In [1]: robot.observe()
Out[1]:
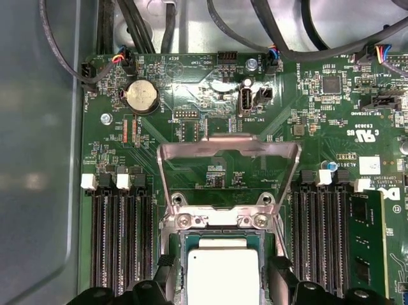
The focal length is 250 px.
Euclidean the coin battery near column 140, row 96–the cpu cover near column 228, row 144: 6.4 cm
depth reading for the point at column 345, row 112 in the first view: 16.2 cm
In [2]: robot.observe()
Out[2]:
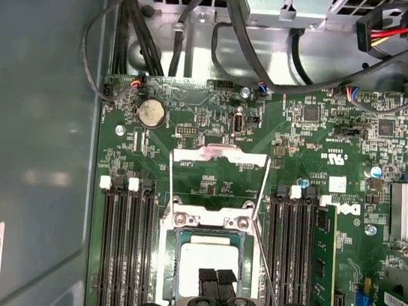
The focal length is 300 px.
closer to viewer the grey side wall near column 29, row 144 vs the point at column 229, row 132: the grey side wall near column 29, row 144
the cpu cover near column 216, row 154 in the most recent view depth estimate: 22.7 cm
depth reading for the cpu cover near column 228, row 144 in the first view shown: 16.0 cm
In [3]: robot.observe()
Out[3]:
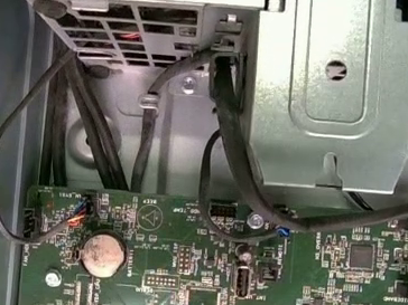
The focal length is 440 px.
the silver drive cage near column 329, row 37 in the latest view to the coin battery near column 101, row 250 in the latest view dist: 13.6 cm
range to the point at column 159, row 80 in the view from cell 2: 23.2 cm
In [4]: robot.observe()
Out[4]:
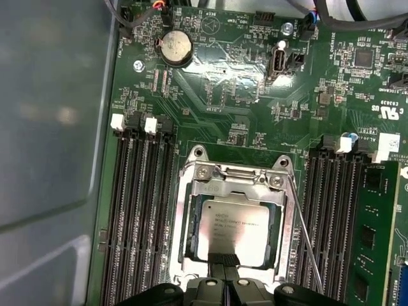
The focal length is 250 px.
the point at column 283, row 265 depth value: 16.2 cm
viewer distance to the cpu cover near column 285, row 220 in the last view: 16.1 cm
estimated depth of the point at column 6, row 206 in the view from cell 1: 10.6 cm
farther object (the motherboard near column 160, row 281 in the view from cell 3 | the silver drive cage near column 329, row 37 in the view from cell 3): the motherboard
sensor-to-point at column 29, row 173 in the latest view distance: 10.4 cm
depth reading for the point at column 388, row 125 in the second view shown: 23.2 cm
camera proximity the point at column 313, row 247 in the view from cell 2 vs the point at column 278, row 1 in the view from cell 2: the point at column 278, row 1 in the view from cell 2
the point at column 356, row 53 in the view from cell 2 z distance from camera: 25.1 cm
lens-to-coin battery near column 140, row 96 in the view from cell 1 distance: 15.9 cm
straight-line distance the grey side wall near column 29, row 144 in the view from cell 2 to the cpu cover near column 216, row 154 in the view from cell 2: 12.8 cm
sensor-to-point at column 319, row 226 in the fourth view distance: 16.0 cm
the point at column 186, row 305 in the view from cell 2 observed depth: 10.6 cm
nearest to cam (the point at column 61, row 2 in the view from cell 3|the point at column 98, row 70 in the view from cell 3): the point at column 61, row 2 in the view from cell 3
